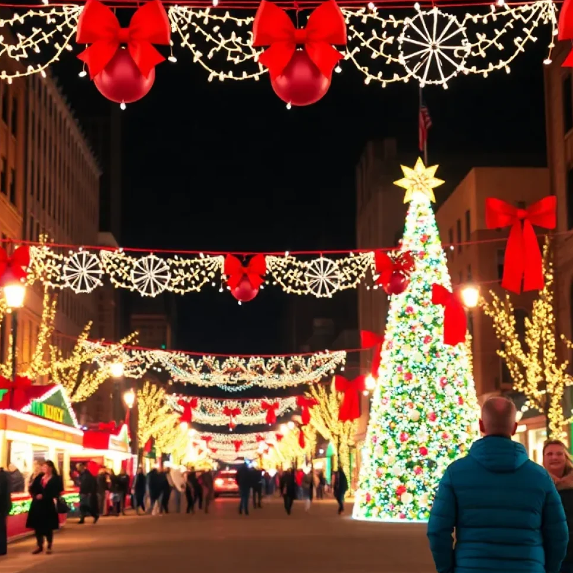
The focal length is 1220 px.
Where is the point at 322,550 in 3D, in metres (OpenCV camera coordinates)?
(0.65, 4.77, 22.04)

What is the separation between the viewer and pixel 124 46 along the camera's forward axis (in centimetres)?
1226

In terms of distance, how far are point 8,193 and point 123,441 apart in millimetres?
11998

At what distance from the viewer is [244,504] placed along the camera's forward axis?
4259 centimetres

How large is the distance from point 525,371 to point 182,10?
3240 cm

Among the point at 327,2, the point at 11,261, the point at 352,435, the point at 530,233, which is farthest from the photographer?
the point at 352,435

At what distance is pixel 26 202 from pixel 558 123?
29.6 metres

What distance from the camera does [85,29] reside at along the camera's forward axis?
1232 cm

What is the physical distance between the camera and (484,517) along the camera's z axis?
6.19 metres

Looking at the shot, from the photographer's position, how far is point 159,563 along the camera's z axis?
1927 cm

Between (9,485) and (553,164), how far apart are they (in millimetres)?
24360

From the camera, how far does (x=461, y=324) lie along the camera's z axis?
2583 cm

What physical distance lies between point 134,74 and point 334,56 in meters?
1.97

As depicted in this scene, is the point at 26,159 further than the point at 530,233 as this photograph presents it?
Yes

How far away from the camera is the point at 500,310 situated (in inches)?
1713

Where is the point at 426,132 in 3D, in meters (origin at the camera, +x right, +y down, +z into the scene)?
(4.05, -4.46, 35.37)

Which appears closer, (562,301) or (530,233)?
(530,233)

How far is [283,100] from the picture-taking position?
12.2 m

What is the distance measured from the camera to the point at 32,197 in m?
62.3

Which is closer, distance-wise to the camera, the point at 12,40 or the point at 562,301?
the point at 562,301

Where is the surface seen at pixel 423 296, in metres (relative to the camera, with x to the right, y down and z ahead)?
(3.28, 0.24, 29.08)

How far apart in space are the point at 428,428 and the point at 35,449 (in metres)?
11.6

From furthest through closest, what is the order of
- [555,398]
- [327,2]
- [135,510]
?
[135,510]
[555,398]
[327,2]
